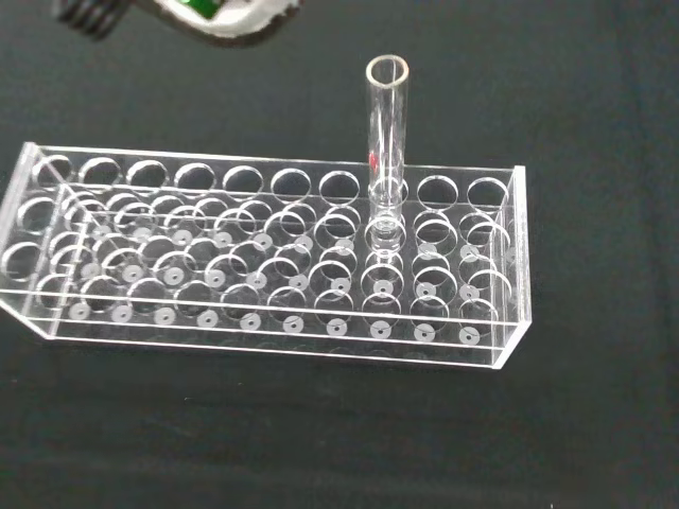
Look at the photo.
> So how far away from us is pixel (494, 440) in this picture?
around 33.0 cm
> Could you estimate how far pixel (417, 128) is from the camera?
around 41.7 cm
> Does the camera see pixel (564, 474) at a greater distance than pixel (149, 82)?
no
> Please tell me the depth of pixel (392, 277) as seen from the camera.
around 36.7 cm
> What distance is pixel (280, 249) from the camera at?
around 37.8 cm
